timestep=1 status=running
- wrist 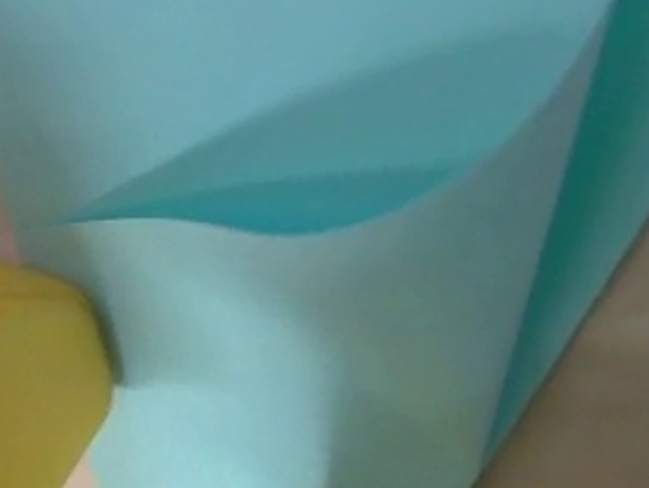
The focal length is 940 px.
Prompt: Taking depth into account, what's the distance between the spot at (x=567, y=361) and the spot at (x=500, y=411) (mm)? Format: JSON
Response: {"result_mm": 8}

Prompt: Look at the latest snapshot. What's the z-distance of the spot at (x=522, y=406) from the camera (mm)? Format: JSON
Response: {"result_mm": 82}

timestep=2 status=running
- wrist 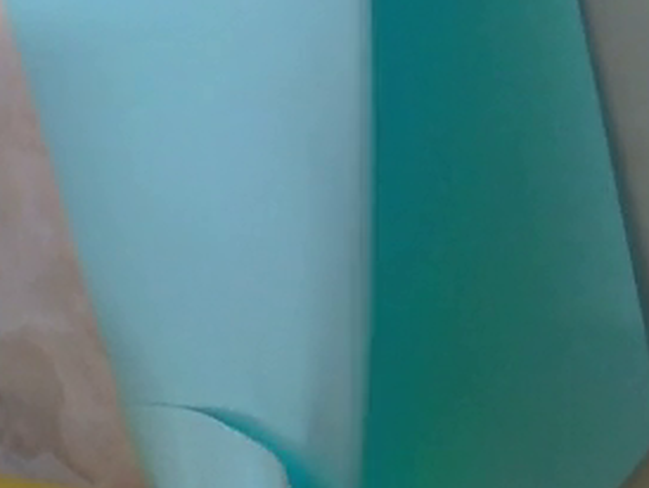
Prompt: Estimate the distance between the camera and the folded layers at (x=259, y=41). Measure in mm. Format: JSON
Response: {"result_mm": 105}

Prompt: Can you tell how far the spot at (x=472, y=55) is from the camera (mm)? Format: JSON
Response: {"result_mm": 85}

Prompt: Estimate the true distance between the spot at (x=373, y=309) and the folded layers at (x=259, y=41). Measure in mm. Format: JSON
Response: {"result_mm": 33}

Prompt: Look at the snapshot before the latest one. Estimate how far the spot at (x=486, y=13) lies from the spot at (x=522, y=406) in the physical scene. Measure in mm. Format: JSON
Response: {"result_mm": 34}

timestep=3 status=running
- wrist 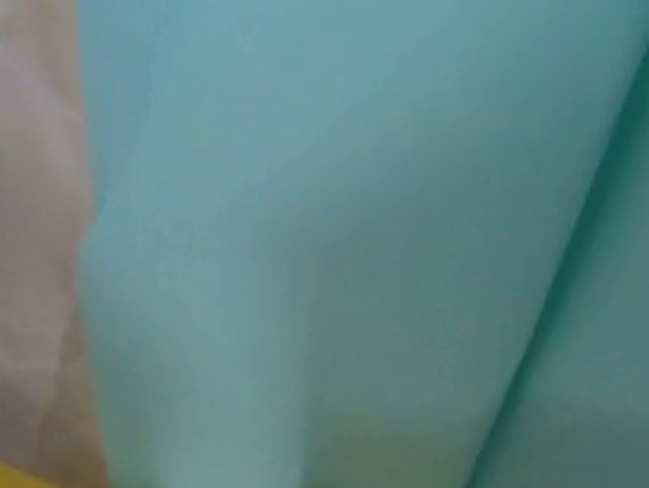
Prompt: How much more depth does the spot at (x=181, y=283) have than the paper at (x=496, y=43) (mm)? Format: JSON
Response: {"result_mm": 29}

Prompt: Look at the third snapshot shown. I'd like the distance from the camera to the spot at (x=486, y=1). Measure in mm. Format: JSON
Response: {"result_mm": 67}

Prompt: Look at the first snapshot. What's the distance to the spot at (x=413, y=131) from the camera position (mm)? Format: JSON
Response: {"result_mm": 80}

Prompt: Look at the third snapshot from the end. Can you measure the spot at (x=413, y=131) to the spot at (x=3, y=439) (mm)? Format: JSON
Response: {"result_mm": 52}

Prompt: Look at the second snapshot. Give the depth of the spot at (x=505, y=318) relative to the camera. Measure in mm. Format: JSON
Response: {"result_mm": 91}

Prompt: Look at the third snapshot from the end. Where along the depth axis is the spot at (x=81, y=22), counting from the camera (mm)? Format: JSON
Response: {"result_mm": 101}

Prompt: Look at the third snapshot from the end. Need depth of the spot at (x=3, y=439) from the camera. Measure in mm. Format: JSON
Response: {"result_mm": 95}

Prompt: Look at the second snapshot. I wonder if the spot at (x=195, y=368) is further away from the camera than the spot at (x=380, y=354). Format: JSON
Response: {"result": true}

